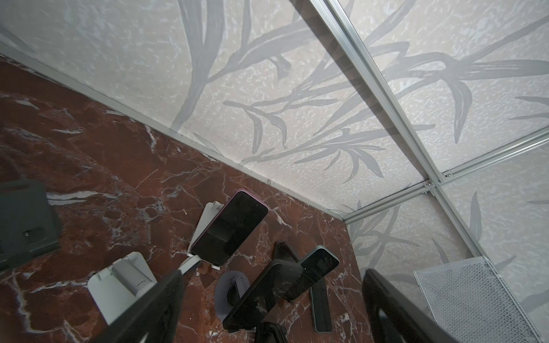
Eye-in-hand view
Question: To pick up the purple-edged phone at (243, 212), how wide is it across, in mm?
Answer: 70

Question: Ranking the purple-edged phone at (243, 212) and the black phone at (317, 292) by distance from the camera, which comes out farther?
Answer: black phone

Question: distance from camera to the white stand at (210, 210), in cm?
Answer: 42.1

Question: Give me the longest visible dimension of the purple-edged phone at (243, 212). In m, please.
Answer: 0.146

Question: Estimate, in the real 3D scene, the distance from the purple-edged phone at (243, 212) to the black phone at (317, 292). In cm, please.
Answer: 36.5

